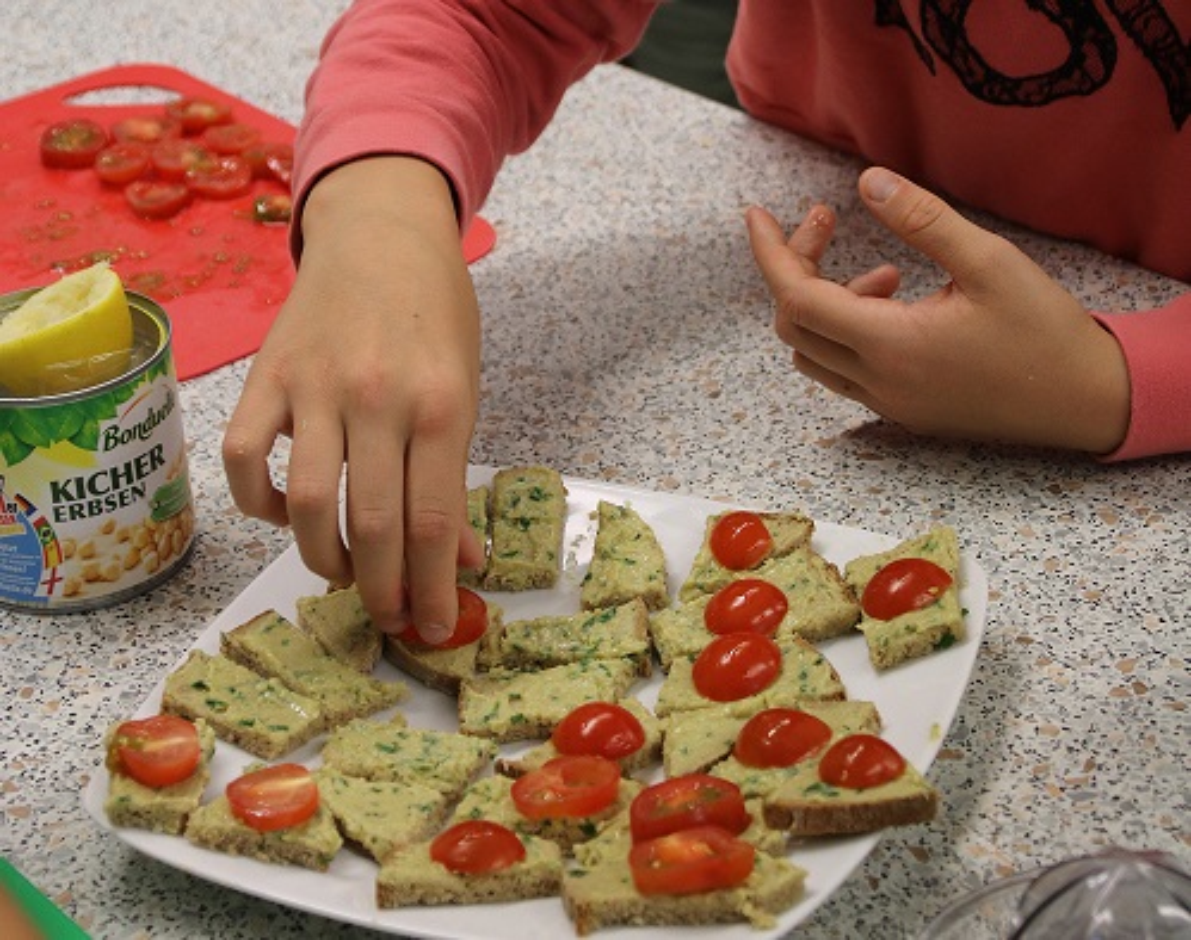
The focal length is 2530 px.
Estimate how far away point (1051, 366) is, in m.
0.876
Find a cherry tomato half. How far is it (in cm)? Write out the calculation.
Location: (690, 862)
Opposite edges: (628, 867), (755, 855)
Size in the image = √((755 - 628)² + (867 - 855)²) = 128 px
True size ≈ 3.4 cm
Distance = focal length · true size / size in the image = 2530 · 3.4 / 128 = 67.2 cm
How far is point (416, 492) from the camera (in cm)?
76.2
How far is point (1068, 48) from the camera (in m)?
0.977
